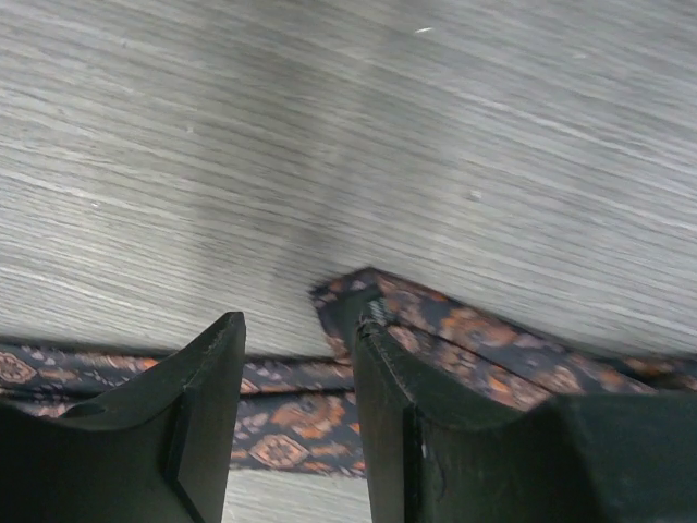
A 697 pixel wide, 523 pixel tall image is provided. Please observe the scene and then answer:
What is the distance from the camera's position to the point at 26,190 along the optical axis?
148 mm

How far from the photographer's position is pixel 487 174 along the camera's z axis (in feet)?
0.53

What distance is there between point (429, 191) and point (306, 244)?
4.5 centimetres

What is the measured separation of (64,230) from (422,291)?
12.8cm

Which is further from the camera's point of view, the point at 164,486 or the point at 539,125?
the point at 539,125

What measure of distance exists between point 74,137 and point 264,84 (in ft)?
0.21

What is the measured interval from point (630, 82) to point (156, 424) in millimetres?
164

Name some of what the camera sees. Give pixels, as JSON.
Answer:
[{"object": "tie", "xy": [305, 418]}]

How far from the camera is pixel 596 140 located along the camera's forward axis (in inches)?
6.25

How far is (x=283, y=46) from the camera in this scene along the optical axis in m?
0.14

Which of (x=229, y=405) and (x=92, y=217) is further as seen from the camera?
(x=92, y=217)

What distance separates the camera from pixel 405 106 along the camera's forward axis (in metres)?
0.15

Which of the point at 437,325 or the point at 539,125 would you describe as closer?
the point at 539,125

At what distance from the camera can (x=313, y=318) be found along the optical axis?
0.574 ft

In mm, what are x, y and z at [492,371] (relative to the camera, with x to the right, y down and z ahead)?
(55, 42, 186)

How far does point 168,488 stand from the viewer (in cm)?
6.4

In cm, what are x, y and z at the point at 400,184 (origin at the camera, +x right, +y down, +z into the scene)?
(1.7, -2.5, 15.9)

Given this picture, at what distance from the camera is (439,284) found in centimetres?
17.4
